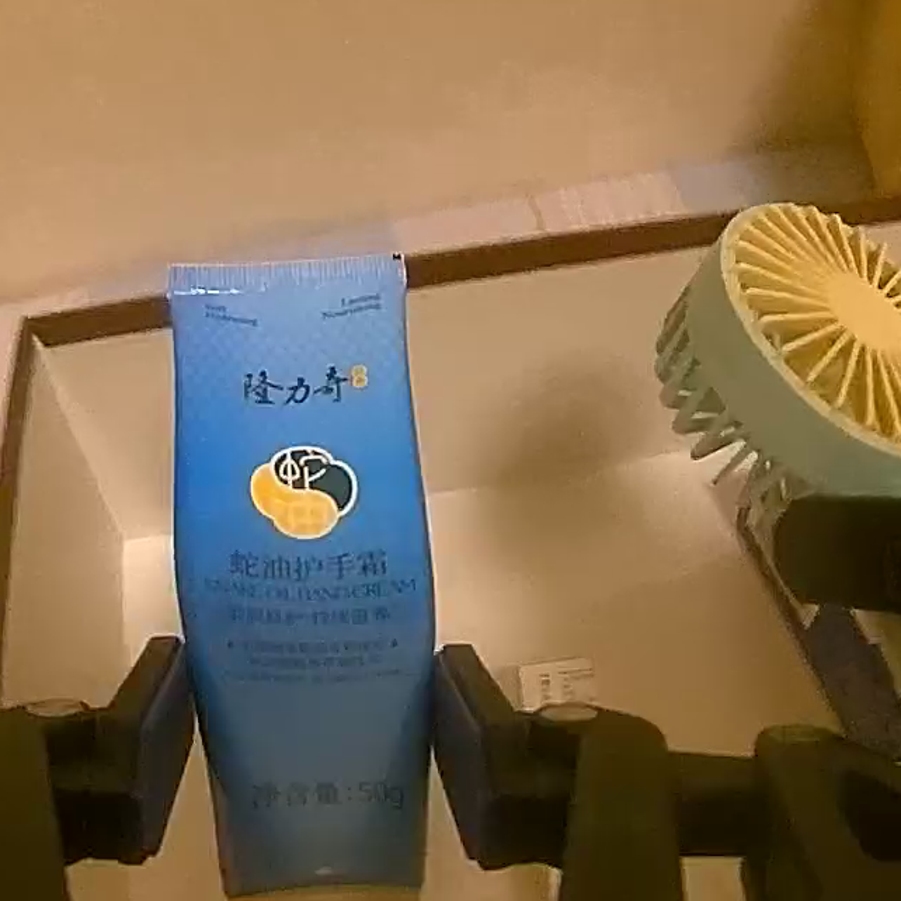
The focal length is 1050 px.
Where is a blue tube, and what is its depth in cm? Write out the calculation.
Pixel: (299, 512)
Opposite edges: (177, 582), (429, 568)
Apparent span = √((429 - 177)² + (582 - 568)²) = 252 px
True span ≈ 3.7 cm
Distance = focal length × true span / apparent span = 1050 × 3.7 / 252 = 15.4 cm
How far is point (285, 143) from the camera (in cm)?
46.7
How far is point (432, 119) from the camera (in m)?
0.471
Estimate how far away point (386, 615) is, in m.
0.147
